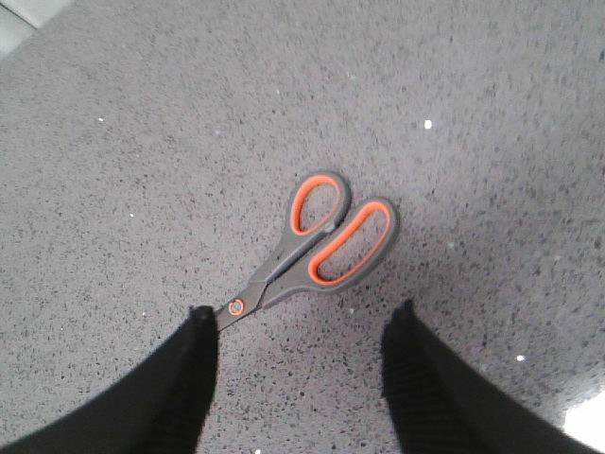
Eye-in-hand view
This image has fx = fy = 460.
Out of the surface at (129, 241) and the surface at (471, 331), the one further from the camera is the surface at (129, 241).
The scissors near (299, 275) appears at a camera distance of 29.7 centimetres.
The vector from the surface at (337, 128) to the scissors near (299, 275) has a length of 10.8 centimetres.
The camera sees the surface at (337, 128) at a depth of 32.9 centimetres.
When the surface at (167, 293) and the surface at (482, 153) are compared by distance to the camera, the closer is the surface at (482, 153).
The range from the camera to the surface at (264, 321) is 30.8 centimetres.
